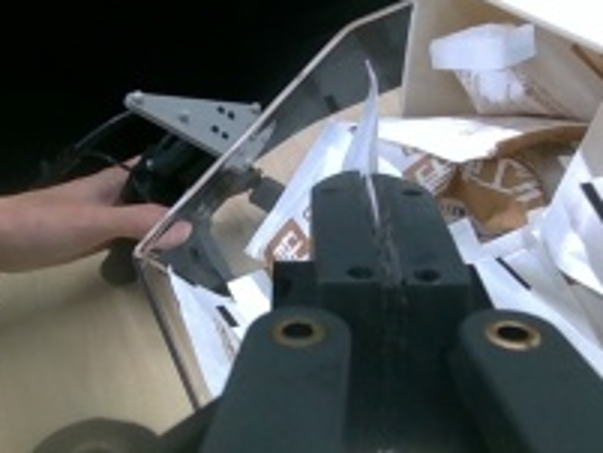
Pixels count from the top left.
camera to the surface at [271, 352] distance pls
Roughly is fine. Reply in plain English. Roughly 3 inches from the viewpoint.
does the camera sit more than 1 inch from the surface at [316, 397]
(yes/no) Yes
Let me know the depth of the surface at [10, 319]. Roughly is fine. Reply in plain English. Somewhere near 19 inches.
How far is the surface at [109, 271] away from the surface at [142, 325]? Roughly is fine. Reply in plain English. Straight line: 2 inches.
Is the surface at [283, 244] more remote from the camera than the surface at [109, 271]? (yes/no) No
